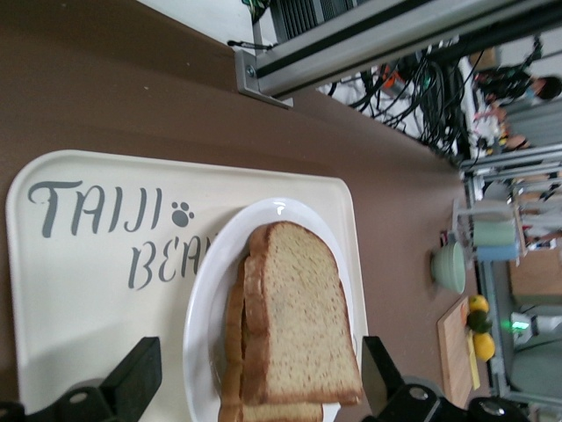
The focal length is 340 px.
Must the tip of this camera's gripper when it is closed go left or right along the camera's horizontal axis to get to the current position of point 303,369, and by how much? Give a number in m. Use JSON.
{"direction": "right", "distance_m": 0.024}

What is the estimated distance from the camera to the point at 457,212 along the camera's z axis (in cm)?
109.2

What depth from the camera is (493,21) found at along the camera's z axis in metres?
0.238

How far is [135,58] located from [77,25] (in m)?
0.038

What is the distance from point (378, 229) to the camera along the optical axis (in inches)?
22.27

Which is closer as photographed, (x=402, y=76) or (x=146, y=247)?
(x=146, y=247)

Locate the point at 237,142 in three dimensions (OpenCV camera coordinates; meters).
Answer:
(-0.043, -0.066, 0.314)

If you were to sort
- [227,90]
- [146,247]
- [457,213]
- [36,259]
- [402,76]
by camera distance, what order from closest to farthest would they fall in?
1. [36,259]
2. [146,247]
3. [227,90]
4. [402,76]
5. [457,213]

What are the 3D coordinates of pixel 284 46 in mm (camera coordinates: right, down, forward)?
(0, -160, 321)

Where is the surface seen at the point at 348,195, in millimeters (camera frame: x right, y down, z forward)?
(87, -26, 461)

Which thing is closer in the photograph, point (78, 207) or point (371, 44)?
point (78, 207)

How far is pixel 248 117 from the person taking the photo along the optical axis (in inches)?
13.03

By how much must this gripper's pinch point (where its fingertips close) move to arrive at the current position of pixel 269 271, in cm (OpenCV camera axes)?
(-0.1, -2.1, 8.7)

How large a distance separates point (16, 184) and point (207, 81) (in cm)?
17.3

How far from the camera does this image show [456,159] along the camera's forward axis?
121.3 cm

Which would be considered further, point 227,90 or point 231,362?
point 227,90

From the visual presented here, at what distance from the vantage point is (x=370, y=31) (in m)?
0.274

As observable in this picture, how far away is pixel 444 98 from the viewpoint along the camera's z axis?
978 millimetres

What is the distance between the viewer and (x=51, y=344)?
178mm

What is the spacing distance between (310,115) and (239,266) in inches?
9.25

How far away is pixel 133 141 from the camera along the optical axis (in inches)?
9.05

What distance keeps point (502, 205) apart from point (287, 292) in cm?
103.2

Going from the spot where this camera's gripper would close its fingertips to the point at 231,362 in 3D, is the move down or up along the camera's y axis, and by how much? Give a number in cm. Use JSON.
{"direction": "down", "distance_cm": 4.4}

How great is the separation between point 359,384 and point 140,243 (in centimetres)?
20.4

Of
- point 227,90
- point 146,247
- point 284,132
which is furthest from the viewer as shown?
point 284,132

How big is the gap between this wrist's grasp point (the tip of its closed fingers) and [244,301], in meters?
0.088

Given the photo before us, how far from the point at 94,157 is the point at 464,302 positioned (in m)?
1.059
